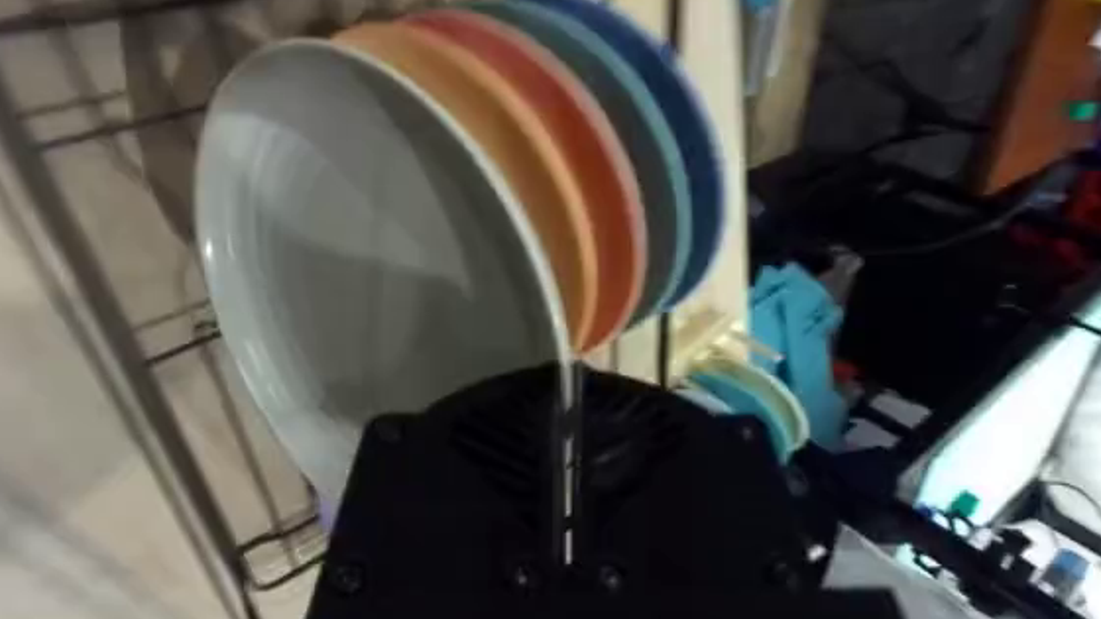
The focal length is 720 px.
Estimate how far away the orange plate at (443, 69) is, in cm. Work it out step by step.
Actual size ≈ 12.7 cm
Opposite edges: (394, 23), (596, 282)
Size in pixels = √((596 − 394)² + (282 − 23)²) = 328 px
Distance from the camera = focal length × actual size ÷ size in pixels = 720 × 12.7 ÷ 328 = 27.9 cm
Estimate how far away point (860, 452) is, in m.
1.500
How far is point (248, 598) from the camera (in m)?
0.470
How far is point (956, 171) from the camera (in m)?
3.129
